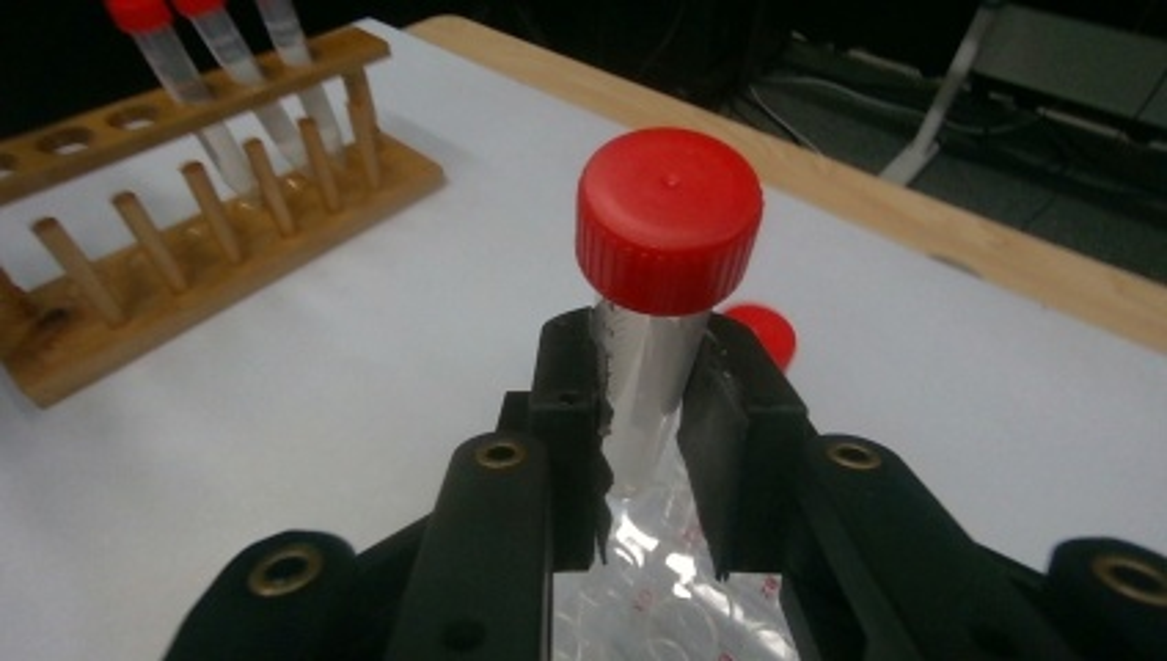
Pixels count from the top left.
distance from the wooden tube rack at (127, 296) to the red cap at (670, 188) is roughly 13 in
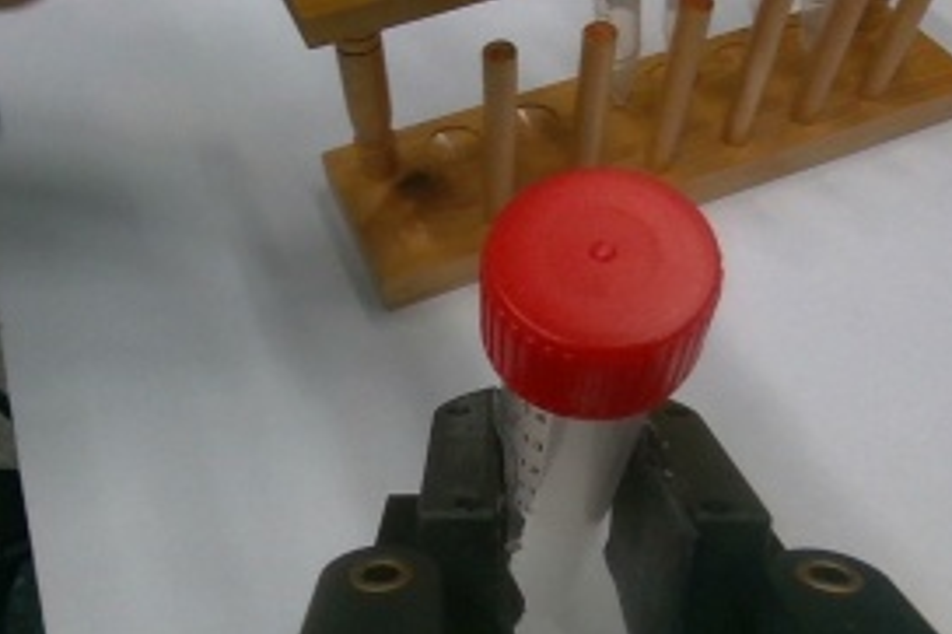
distance from the red cap at (603, 271) to the wooden tube rack at (418, 208) is roughly 8 in
